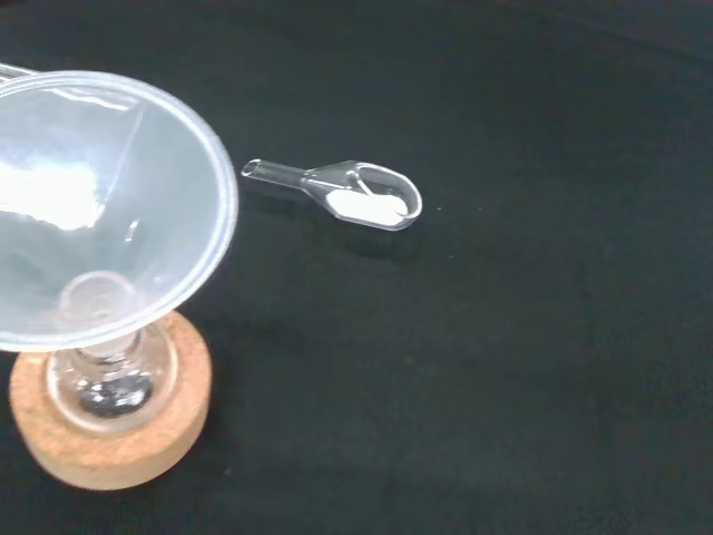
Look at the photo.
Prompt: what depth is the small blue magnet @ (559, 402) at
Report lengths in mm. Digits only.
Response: can't see any small blue magnet

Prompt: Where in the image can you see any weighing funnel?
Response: (358, 200)

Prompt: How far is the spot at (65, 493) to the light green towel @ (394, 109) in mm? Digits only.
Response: no light green towel visible

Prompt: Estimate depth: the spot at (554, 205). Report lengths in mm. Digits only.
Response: 451

